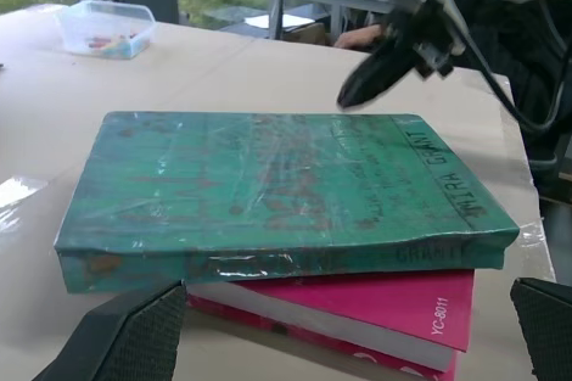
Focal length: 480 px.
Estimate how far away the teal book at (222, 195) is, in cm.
27.6
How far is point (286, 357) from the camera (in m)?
0.242
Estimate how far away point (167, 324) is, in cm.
9.1
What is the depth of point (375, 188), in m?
0.281
